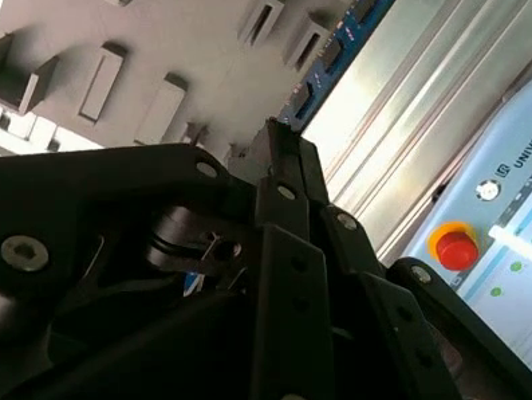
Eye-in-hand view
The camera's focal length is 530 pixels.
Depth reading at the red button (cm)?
39.1 centimeters.
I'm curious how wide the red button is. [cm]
2.9 centimeters.
